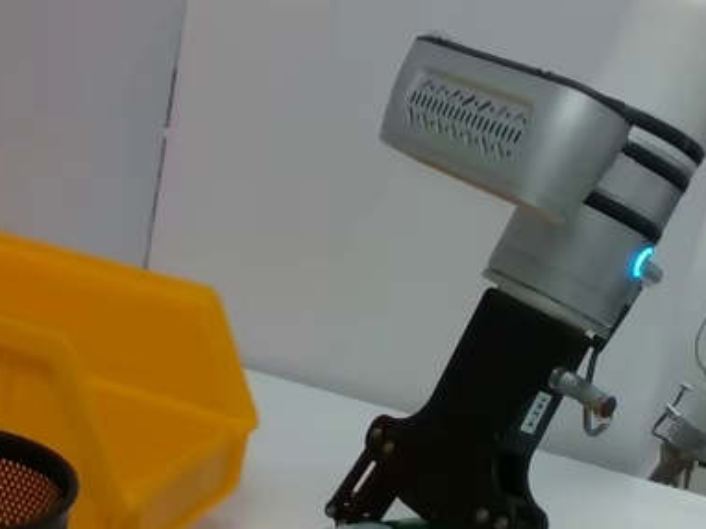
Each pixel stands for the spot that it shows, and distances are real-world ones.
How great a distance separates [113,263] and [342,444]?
23.9 cm

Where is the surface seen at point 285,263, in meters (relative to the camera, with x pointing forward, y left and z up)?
(0.860, 0.051, 0.001)

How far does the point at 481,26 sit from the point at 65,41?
0.930 ft

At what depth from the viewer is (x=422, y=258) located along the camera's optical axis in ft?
2.736

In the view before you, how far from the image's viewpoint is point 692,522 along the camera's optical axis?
0.721 metres

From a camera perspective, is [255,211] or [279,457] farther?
[255,211]

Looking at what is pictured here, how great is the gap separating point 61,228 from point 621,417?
41.7 cm

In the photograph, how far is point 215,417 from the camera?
551 mm

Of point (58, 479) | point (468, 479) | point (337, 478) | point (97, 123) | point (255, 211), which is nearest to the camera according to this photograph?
point (58, 479)

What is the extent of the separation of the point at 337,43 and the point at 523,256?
0.414 metres

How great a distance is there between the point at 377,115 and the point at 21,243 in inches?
12.86

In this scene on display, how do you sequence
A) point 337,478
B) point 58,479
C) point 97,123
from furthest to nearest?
1. point 97,123
2. point 337,478
3. point 58,479

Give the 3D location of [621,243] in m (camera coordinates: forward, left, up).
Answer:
(0.446, -0.106, 0.008)

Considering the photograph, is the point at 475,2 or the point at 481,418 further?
the point at 475,2

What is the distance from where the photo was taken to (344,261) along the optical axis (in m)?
0.849

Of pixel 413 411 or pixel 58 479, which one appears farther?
pixel 413 411

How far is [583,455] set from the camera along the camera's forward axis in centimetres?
82.2

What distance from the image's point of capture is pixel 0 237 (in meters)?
0.580

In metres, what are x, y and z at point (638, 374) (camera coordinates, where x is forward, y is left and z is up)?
(0.808, -0.206, -0.080)

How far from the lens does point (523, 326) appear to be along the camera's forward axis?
454 mm

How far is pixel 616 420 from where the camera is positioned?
2.676 ft

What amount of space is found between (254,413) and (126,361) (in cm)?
6.9

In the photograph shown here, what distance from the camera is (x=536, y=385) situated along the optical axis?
0.449m
